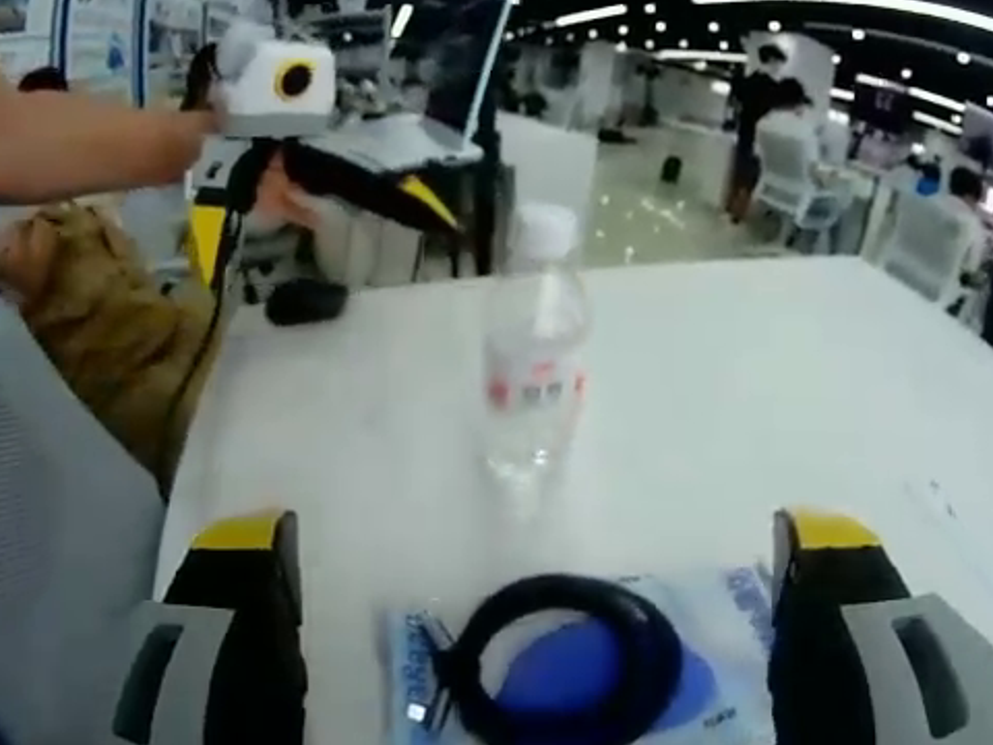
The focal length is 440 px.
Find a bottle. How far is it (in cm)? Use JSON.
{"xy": [538, 323], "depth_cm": 22.3}
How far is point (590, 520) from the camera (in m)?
0.260
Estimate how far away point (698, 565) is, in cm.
22.8
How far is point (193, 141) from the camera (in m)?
0.217
